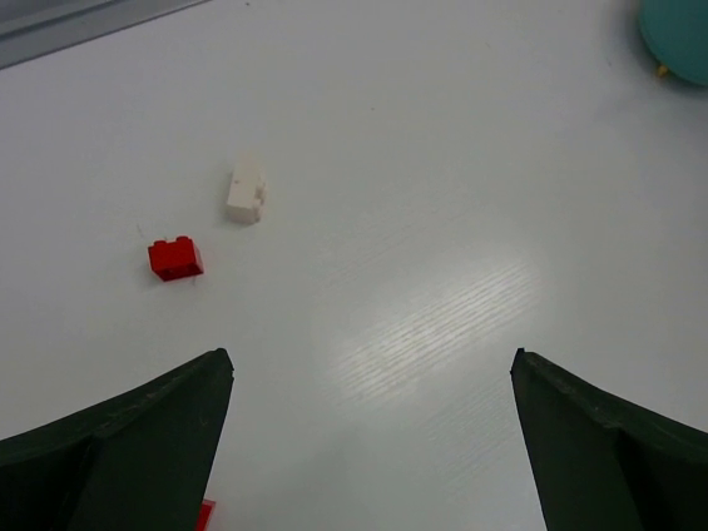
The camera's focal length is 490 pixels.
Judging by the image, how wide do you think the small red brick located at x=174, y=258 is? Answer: 1.3 in
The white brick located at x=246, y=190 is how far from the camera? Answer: 14.9 in
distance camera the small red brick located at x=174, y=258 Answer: 14.0 in
